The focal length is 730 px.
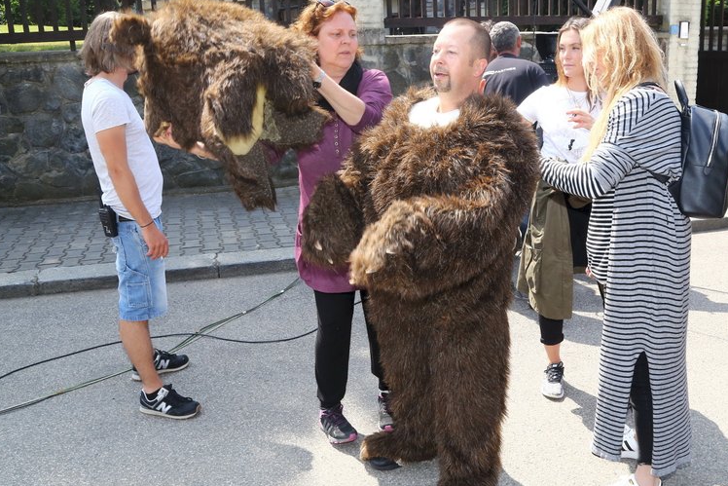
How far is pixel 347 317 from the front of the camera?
3353 mm

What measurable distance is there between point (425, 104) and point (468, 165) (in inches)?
16.1

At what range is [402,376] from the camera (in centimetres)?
301

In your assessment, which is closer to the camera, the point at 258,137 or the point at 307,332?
the point at 258,137

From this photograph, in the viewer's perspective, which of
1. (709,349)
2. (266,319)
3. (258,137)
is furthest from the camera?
(266,319)

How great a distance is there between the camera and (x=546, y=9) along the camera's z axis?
10406 mm

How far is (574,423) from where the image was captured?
372 centimetres

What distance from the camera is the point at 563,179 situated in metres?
2.81

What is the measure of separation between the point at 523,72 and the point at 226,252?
323 cm

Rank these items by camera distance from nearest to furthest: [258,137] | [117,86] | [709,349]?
1. [258,137]
2. [117,86]
3. [709,349]

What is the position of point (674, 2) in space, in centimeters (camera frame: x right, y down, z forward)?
(460, -356, 1054)

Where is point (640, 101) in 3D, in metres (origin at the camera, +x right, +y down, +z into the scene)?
(1.03, -0.52, 2.65)

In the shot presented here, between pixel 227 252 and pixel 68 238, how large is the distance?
1866 millimetres

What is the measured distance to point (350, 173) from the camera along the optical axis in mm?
2824

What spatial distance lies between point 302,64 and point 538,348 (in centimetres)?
287

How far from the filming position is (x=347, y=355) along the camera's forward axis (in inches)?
136

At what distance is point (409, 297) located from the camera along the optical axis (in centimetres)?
263

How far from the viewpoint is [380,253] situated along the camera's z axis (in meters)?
2.51

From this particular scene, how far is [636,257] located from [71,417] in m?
3.06

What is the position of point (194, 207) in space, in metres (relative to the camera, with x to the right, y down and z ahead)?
(-2.02, -0.42, 8.80)

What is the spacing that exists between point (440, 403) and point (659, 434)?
88 centimetres

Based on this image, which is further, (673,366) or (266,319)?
(266,319)

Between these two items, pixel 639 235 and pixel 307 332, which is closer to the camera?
pixel 639 235
